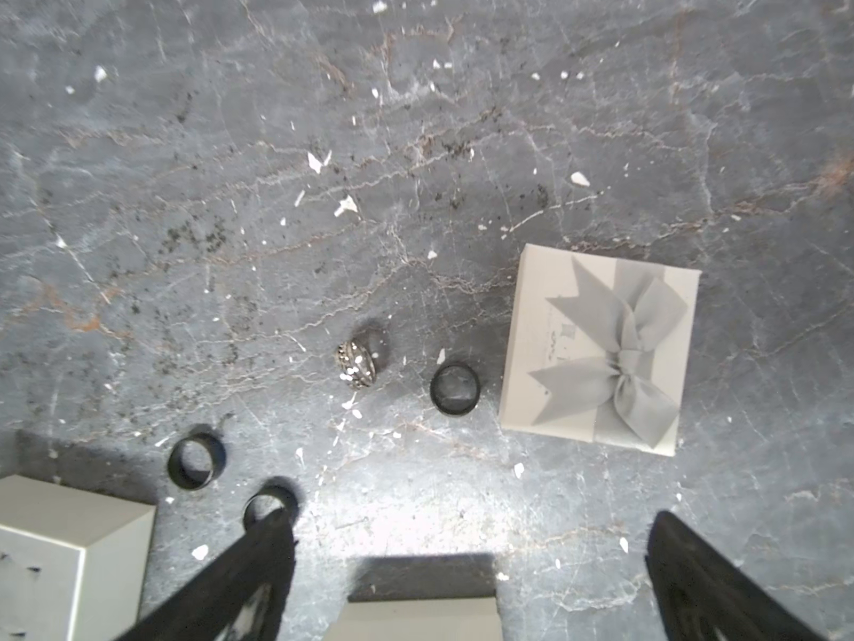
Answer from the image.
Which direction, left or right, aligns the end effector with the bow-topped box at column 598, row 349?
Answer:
right
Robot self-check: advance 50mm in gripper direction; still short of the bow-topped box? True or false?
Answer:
true
